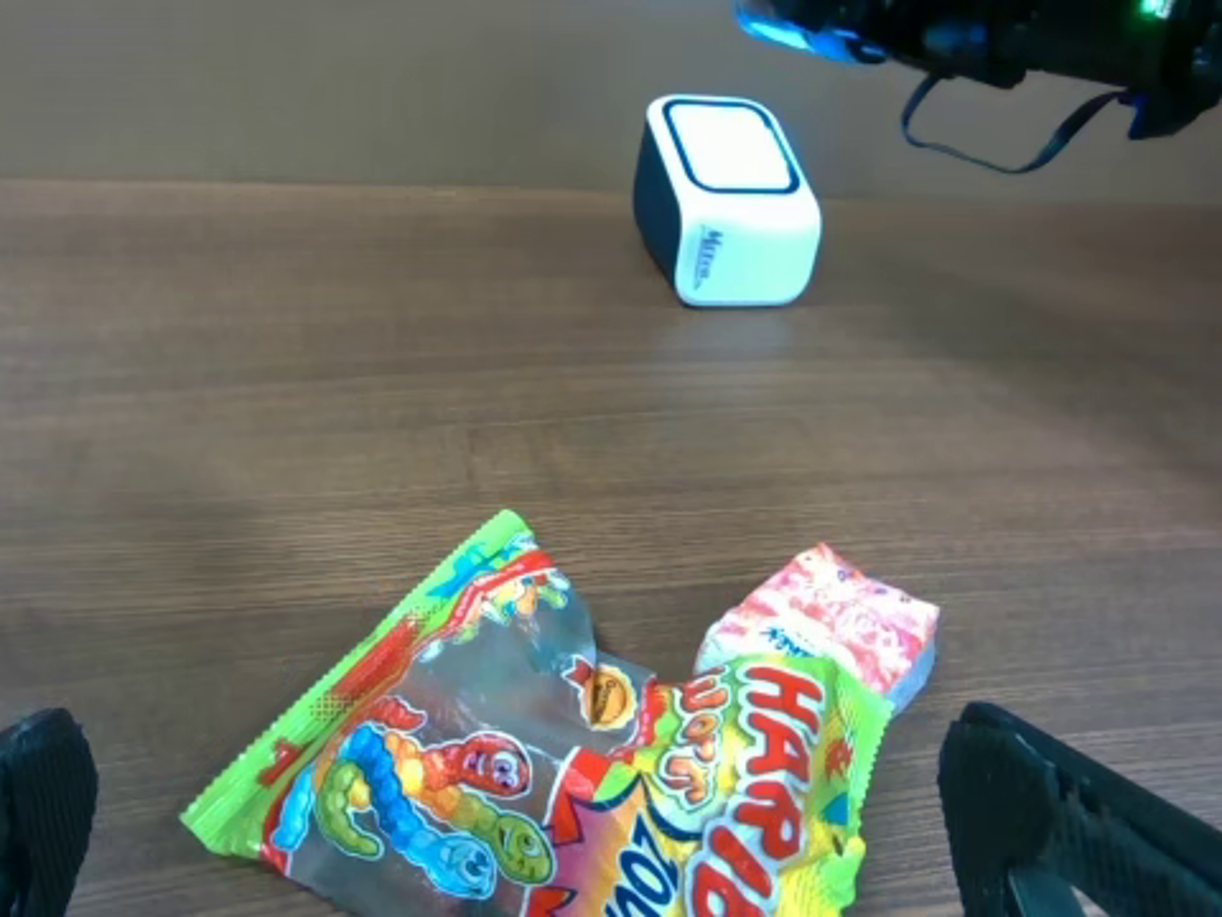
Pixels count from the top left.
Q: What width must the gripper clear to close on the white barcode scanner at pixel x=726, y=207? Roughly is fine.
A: 11 centimetres
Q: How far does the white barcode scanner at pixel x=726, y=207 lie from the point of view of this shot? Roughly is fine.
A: 47 centimetres
